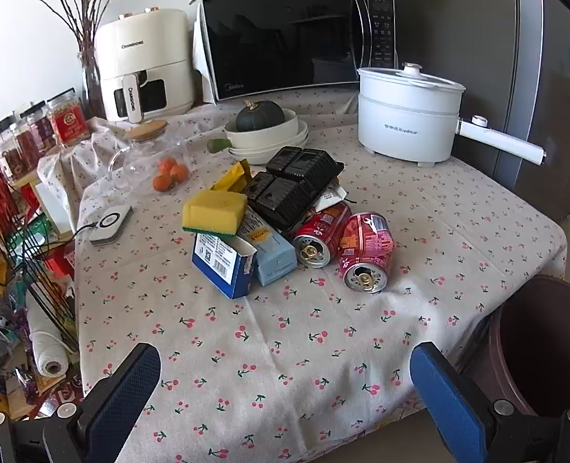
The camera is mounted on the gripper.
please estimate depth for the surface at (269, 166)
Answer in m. Around 0.418 m.
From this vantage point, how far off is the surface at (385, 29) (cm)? Around 58.5 cm.
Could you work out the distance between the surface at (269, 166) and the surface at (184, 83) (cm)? Around 42.7 cm.
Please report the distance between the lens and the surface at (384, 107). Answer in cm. Around 52.5 cm.
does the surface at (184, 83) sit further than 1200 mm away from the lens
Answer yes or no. No.
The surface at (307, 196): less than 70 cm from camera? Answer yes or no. Yes.
